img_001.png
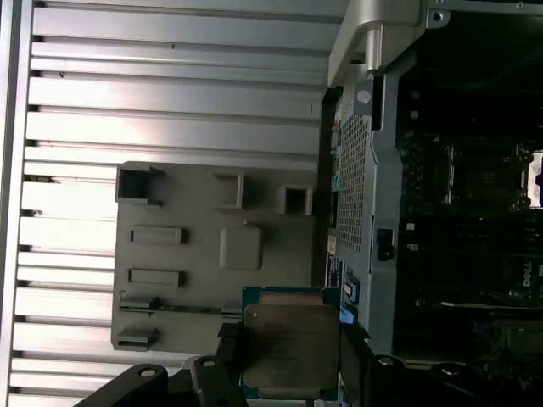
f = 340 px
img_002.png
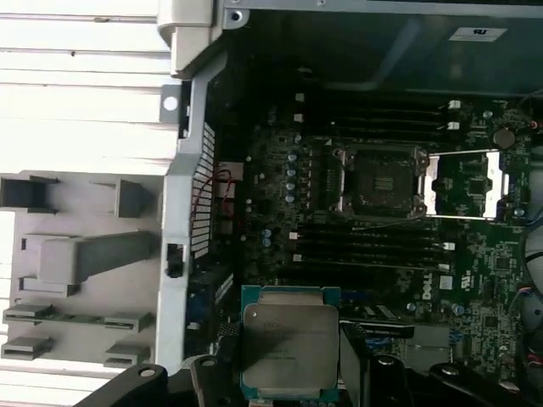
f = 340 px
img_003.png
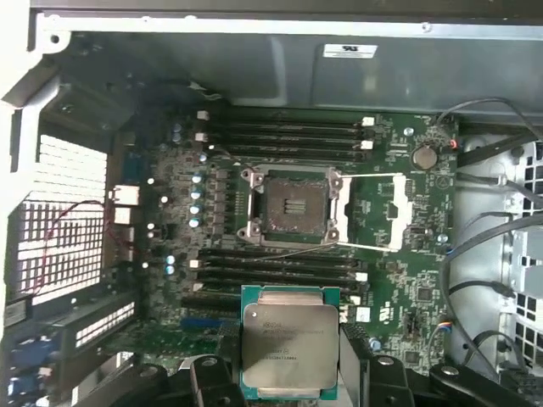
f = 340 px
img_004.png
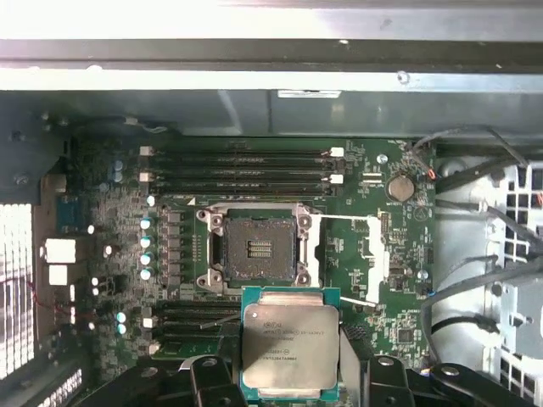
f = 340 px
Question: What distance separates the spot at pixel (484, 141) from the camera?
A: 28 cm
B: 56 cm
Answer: A

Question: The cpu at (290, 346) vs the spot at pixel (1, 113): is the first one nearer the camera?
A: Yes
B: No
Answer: A

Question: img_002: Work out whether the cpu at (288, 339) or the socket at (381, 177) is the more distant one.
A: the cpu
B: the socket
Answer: B

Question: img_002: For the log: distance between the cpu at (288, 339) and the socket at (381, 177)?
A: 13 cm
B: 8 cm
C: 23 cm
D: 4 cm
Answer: C

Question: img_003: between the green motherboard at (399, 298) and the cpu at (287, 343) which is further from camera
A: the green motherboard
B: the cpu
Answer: A

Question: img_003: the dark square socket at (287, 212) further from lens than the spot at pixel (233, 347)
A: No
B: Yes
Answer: B

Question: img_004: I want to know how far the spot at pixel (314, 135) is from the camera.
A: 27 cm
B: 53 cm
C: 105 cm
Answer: A

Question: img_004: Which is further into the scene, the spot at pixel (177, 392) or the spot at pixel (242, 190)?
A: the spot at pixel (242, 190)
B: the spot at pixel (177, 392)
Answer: A

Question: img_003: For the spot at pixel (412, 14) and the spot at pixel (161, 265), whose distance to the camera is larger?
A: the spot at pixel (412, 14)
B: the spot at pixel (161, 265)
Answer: B

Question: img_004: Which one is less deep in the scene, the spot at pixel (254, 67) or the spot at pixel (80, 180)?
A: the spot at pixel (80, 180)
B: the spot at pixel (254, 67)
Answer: B

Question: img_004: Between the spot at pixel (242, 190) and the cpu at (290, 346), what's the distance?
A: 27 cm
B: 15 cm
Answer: B

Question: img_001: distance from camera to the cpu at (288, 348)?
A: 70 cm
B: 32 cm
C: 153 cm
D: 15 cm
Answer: D

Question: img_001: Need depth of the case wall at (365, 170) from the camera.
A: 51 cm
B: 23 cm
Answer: B

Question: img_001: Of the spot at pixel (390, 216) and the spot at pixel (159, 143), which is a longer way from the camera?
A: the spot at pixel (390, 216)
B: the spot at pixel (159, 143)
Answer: B

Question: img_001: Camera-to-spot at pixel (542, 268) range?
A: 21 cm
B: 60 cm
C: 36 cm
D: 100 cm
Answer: C

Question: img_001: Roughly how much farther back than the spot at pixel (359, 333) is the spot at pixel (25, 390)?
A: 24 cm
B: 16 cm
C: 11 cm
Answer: A

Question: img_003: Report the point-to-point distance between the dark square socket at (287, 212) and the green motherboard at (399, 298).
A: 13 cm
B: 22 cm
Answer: A

